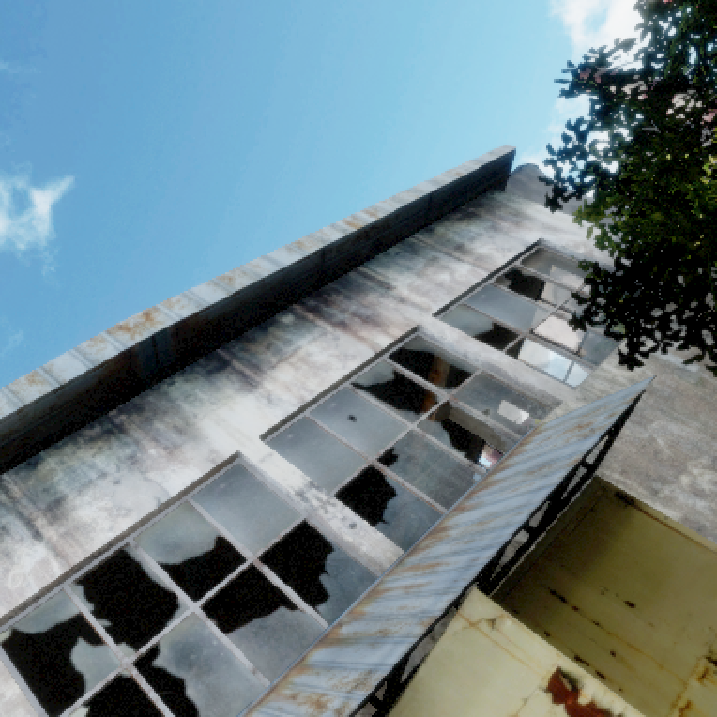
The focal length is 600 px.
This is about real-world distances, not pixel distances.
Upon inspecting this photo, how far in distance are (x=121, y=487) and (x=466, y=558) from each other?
14.6 feet

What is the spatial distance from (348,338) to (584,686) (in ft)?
22.7

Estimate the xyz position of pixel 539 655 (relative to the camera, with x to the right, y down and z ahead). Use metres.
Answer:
(1.20, 2.01, 4.03)

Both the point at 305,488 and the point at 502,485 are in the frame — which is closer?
the point at 502,485

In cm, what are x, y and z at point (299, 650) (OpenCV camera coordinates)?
(-212, 1041, 2023)

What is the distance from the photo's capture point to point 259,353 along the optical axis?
9652 mm

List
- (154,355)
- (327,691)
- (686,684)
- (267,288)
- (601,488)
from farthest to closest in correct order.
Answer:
(267,288), (154,355), (601,488), (686,684), (327,691)

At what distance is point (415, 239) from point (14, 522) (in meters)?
9.19

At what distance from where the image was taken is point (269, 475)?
25.5 ft

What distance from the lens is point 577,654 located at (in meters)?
6.35

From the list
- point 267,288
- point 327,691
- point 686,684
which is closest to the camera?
point 327,691

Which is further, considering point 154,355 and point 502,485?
point 154,355

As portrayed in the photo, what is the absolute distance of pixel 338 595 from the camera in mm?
21874

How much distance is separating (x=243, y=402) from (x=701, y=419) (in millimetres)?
6603

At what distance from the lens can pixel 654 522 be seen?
7.82m

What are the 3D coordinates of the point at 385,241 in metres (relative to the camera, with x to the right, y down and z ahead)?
(0.43, -2.24, 12.40)

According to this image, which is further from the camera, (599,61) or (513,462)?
(599,61)

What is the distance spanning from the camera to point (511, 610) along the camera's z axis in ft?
21.8

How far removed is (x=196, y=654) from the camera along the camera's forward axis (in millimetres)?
12939

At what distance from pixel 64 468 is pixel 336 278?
6.21 metres

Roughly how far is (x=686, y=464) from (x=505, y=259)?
17.2 feet

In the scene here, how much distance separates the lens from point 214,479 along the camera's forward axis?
307 inches

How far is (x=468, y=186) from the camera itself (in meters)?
13.9
